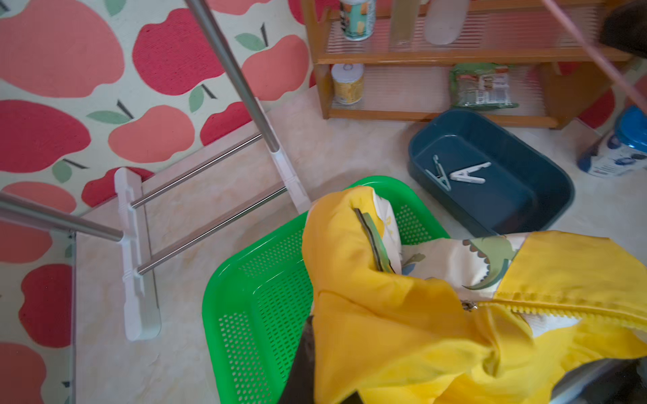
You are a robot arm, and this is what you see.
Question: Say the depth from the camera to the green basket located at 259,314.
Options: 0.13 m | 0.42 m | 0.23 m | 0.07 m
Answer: 0.42 m

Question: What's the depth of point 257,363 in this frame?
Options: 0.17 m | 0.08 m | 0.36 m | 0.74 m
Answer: 0.36 m

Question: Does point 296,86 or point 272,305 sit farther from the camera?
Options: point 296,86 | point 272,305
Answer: point 296,86

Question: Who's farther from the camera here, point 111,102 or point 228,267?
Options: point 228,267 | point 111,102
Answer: point 111,102

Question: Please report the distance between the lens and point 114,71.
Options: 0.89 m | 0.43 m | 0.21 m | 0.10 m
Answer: 0.43 m

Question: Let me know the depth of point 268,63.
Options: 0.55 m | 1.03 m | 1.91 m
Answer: 0.55 m

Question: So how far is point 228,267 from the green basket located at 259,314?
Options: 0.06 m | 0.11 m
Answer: 0.11 m

